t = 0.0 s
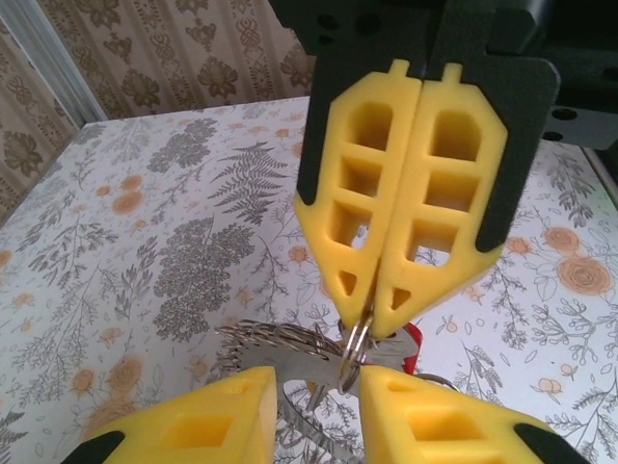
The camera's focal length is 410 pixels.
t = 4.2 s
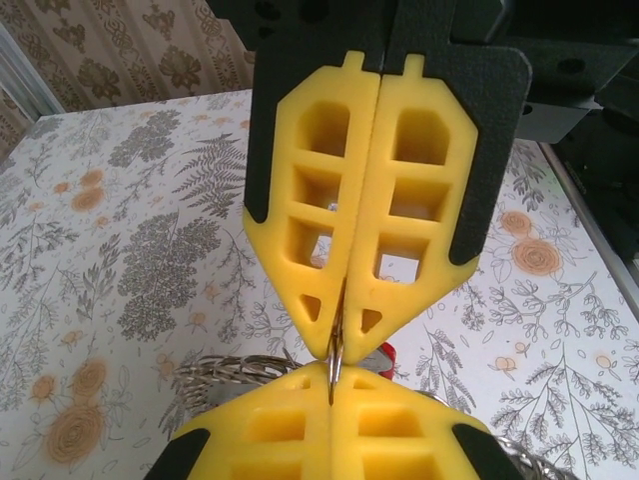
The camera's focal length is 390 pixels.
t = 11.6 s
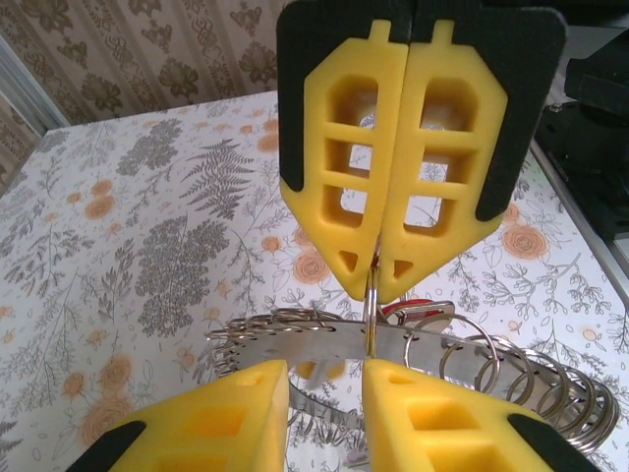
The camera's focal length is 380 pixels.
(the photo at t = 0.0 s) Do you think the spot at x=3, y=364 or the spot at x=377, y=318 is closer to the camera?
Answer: The spot at x=377, y=318 is nearer.
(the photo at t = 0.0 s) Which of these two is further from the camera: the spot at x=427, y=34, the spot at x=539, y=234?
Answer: The more distant is the spot at x=539, y=234.
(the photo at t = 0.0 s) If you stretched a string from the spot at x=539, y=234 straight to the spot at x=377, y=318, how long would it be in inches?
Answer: approx 12.9 in
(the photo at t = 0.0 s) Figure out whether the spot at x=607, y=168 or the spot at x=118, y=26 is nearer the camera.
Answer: That would be the spot at x=607, y=168.
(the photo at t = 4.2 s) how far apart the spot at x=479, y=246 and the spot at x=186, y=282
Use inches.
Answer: Somewhere around 13.4 in.
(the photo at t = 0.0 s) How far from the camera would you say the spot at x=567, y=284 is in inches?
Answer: It's roughly 12.9 in from the lens.
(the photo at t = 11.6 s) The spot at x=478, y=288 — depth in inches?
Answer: 13.3 in from the camera.
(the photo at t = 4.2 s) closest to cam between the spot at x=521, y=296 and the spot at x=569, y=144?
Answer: I'd say the spot at x=521, y=296.
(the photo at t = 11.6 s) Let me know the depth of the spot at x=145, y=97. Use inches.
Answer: The camera is 26.3 in from the spot at x=145, y=97.
